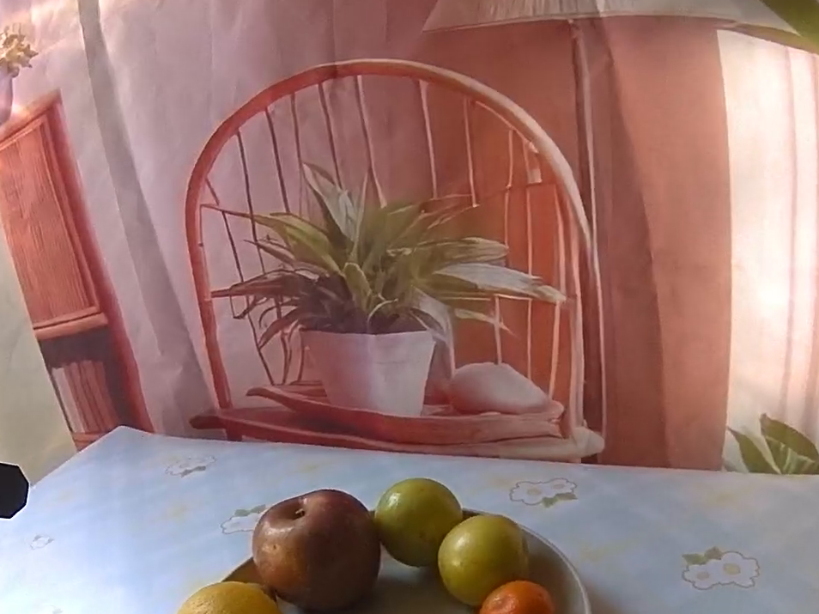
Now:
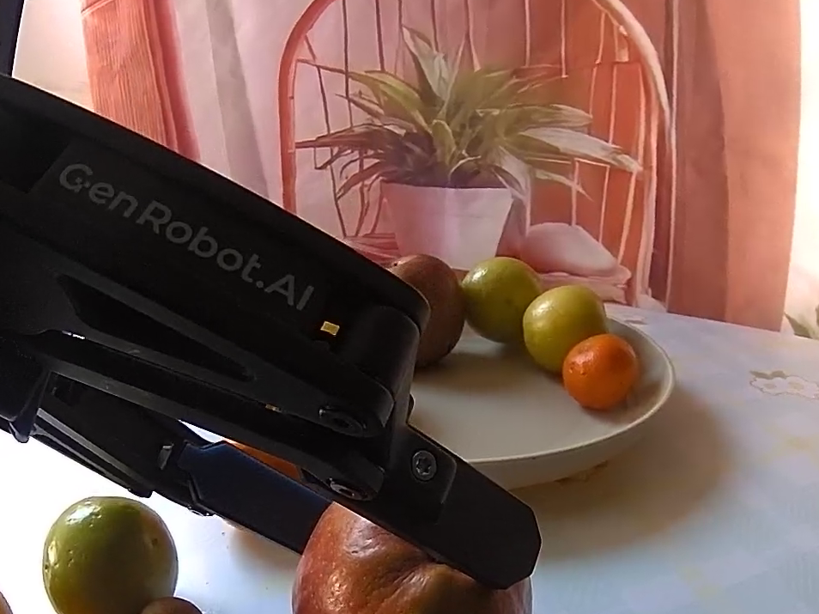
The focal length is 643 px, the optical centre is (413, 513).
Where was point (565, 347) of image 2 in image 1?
[481, 593]
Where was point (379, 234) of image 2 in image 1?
[305, 382]
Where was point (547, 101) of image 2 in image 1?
[459, 235]
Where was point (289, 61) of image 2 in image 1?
[193, 206]
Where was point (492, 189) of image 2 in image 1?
[412, 333]
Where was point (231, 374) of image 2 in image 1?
moved
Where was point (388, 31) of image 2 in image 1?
[288, 169]
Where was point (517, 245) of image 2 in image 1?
[444, 387]
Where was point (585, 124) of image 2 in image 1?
[502, 256]
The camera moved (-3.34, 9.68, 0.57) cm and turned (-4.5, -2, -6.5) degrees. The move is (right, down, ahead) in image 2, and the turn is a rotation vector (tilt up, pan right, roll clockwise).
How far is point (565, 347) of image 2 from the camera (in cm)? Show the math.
In image 1: (481, 593)
Lens distortion: small
With the camera's turn undone = (481, 593) rotated by (4.5, 2, 6.5) degrees = (497, 551)
Disparity in y = 551 - 347 = 204 px
Pixels from centre = 551 - 513 = 38 px
Depth = (focal length * move down - pixels from centre * move ahead) / disparity = (643 * 9.68 - 38 * 0.57) / 204 = (6224.24 - 21.66) / 204 = 6202.58 / 204 = 30.4 cm
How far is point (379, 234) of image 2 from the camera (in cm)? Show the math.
In image 1: (305, 382)
Lens distortion: too large to triangulate
Estimated depth: about 62.5 cm
